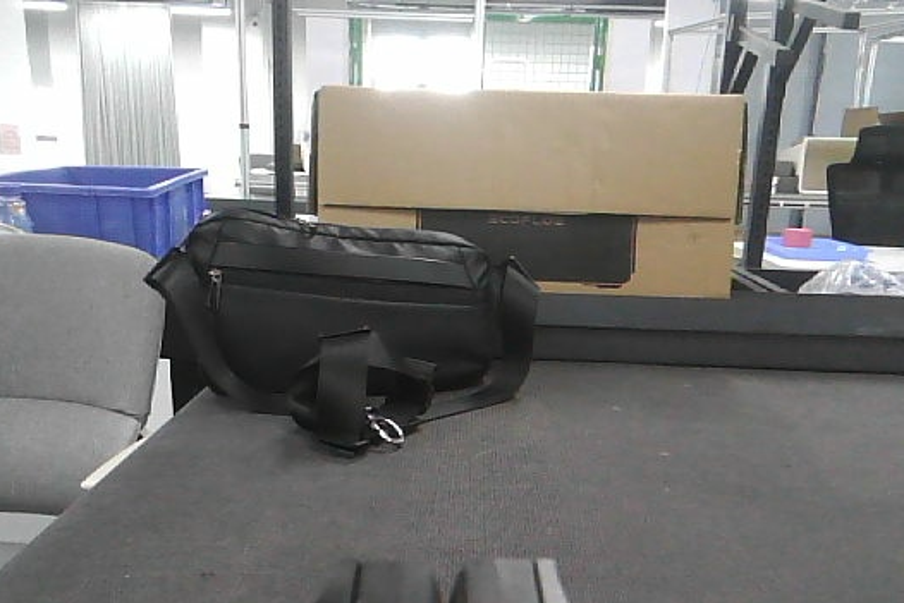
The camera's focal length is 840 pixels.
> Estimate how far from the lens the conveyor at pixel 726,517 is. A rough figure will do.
55 centimetres
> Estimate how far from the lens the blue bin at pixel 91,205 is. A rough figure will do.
143 centimetres
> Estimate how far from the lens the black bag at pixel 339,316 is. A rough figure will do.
76 centimetres
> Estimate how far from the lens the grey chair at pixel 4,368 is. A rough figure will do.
118 centimetres
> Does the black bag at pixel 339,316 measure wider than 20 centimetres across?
Yes
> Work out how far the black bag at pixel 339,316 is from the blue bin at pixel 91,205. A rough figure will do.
86 centimetres
